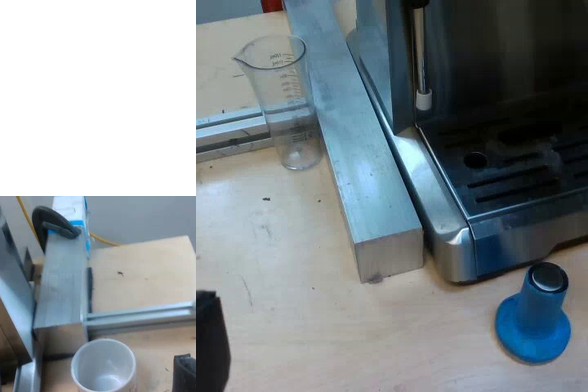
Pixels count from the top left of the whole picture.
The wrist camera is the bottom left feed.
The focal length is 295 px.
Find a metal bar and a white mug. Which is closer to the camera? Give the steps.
Metal bar: pixel (62, 288), depth ≈ 50.5 cm
White mug: pixel (103, 376), depth ≈ 43.5 cm
Compare the depths: 43.5 < 50.5
Closer to the camera: white mug
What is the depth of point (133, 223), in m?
1.129
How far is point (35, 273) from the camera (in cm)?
66.3
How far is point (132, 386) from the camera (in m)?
0.364
